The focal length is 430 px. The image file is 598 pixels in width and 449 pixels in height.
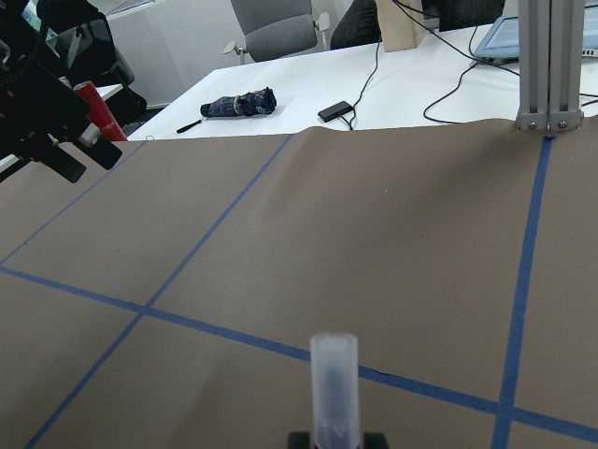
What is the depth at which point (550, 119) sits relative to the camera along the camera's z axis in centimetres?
52.2

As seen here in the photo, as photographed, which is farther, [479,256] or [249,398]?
[479,256]

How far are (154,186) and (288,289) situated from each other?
424 mm

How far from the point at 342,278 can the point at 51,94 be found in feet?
1.049

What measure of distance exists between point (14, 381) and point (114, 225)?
0.934ft

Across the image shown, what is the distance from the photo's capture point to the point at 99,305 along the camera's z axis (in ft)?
1.858

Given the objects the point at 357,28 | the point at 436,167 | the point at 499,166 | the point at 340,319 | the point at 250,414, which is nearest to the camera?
the point at 250,414

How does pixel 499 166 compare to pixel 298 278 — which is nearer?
pixel 298 278

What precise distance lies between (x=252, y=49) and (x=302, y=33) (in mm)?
303

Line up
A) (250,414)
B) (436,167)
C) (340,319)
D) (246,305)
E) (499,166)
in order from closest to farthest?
(250,414) < (340,319) < (246,305) < (499,166) < (436,167)

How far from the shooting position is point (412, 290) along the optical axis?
0.420 meters

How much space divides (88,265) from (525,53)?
653 millimetres

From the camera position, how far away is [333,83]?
116.7 cm

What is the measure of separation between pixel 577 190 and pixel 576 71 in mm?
139

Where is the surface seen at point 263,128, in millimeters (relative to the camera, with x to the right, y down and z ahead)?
(-92, -239, 1095)

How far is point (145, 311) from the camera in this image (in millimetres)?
526

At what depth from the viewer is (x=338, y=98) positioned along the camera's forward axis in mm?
1081

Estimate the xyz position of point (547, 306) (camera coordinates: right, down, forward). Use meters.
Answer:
(0.208, 0.070, 0.361)

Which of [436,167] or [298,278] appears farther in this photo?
[436,167]

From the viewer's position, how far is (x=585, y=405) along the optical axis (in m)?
0.296

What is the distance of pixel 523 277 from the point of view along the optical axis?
0.391 metres

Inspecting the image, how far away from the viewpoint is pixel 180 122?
1.332 metres

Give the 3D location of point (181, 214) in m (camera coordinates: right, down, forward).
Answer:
(-0.185, -0.013, 0.679)
